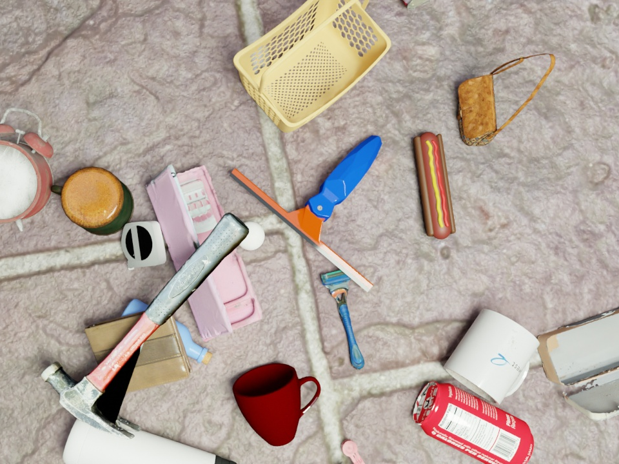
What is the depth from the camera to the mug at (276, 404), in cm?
78.4
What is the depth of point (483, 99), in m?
0.755
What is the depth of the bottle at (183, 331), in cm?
79.9
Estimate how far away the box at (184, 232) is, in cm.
78.4
